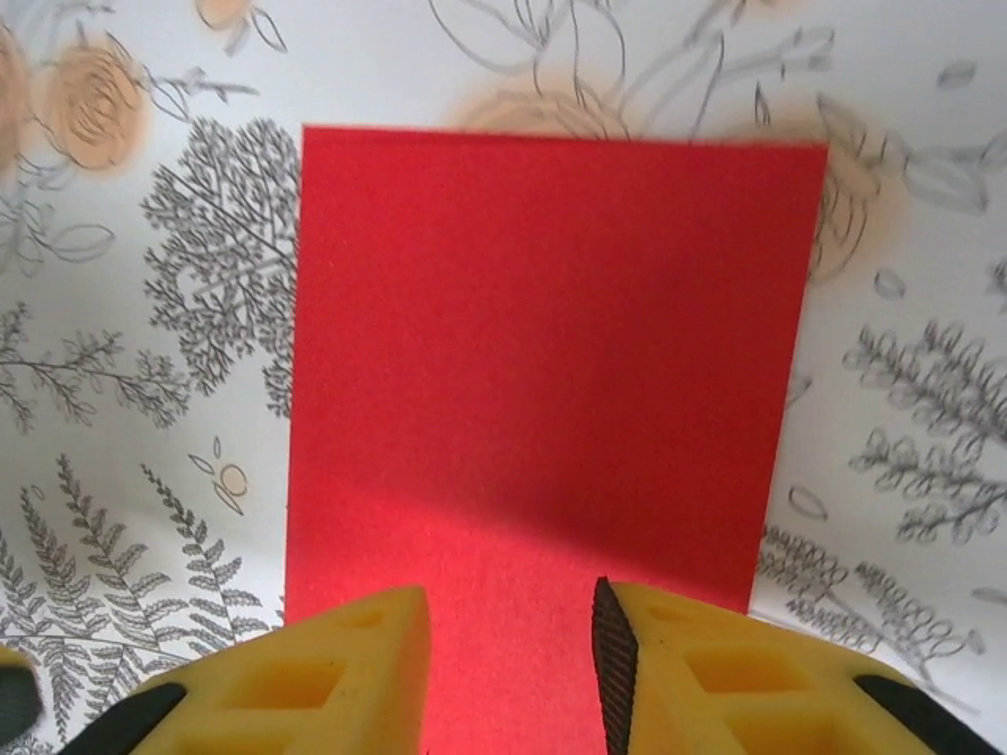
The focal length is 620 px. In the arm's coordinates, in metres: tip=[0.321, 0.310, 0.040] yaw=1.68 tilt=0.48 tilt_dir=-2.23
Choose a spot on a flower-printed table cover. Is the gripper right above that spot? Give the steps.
Flower-printed table cover: pixel (151, 117)
Where the gripper would land: (559, 550)
Offset right in the image ≈ -0.090 m
Offset up in the image ≈ 0.088 m
Image right, in the arm's axes = (cos(yaw), sin(yaw)) = (cos(1.68), sin(1.68)) = (-0.109, 0.994)
Image up, in the arm's axes = (-sin(yaw), cos(yaw)) = (-0.994, -0.109)
Move = offset right × image right + offset up × image up = -0.090 × (-0.109, 0.994) + 0.088 × (-0.994, -0.109) = (-0.078, -0.099) m
Target = tip + move = (0.321, 0.310) + (-0.078, -0.099) = (0.243, 0.211) m
Length of the move = √((-0.078)² + (-0.099)²) = 0.126 m
Lined up (within 0.02 m)? 0.126 ≥ 0.02, so no
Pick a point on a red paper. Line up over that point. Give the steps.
Red paper: pixel (546, 326)
Where the gripper would land: (559, 550)
Offset right in the image ≈ -0.001 m
Offset up in the image ≈ 0.042 m
Image right, in the arm's axes = (cos(yaw), sin(yaw)) = (cos(1.68), sin(1.68)) = (-0.109, 0.994)
Image up, in the arm's axes = (-sin(yaw), cos(yaw)) = (-0.994, -0.109)
Move = offset right × image right + offset up × image up = -0.001 × (-0.109, 0.994) + 0.042 × (-0.994, -0.109) = (-0.042, -0.006) m
Target = tip + move = (0.321, 0.310) + (-0.042, -0.006) = (0.279, 0.304) m
Length of the move = √((-0.042)² + (-0.006)²) = 0.042 m
Lined up before the move (within 0.02 m)? 0.042 ≥ 0.02, so no
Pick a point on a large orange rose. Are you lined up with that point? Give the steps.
Large orange rose: pixel (92, 95)
Where the gripper would land: (559, 550)
Offset right in the image ≈ -0.107 m
Offset up in the image ≈ 0.095 m
Image right, in the arm's axes = (cos(yaw), sin(yaw)) = (cos(1.68), sin(1.68)) = (-0.109, 0.994)
Image up, in the arm's axes = (-sin(yaw), cos(yaw)) = (-0.994, -0.109)
Move = offset right × image right + offset up × image up = -0.107 × (-0.109, 0.994) + 0.095 × (-0.994, -0.109) = (-0.083, -0.117) m
Target = tip + move = (0.321, 0.310) + (-0.083, -0.117) = (0.238, 0.193) m
Length of the move = √((-0.083)² + (-0.117)²) = 0.143 m
Lined up (within 0.02 m)? 0.143 ≥ 0.02, so no
